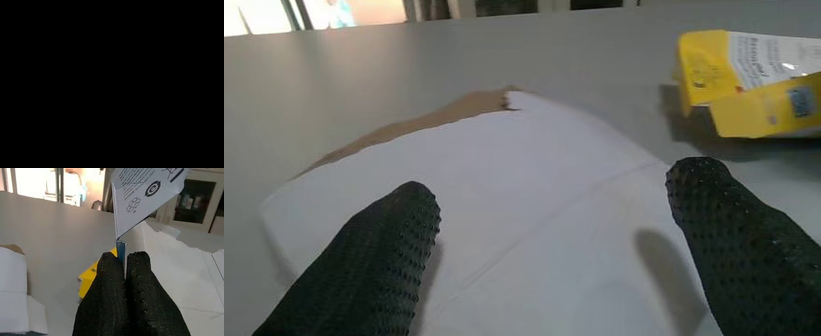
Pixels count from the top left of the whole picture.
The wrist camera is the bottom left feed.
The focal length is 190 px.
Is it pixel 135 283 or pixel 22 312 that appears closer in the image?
pixel 135 283

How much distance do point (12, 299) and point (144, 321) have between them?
0.196 m

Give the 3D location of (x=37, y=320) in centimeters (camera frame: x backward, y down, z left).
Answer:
(-21.3, 7.6, 8.3)

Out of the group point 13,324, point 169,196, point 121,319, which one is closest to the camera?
point 121,319

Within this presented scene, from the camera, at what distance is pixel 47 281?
30.4 centimetres

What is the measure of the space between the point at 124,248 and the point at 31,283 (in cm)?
24.9

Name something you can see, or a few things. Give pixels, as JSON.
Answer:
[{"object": "flattened white carton", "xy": [184, 295]}]

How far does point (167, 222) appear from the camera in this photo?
3.626ft

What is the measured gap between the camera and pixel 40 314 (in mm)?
226

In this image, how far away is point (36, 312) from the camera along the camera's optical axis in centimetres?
22.2

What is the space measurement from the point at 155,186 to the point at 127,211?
0.74 inches

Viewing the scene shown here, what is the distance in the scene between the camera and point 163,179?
0.298 feet

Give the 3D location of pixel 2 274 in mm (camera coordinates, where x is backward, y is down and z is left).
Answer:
(-232, 28, 132)

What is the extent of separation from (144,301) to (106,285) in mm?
13

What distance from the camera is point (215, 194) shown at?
3.420 feet

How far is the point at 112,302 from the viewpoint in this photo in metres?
0.060

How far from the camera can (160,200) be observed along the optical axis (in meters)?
0.087

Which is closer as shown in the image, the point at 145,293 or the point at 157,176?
the point at 145,293
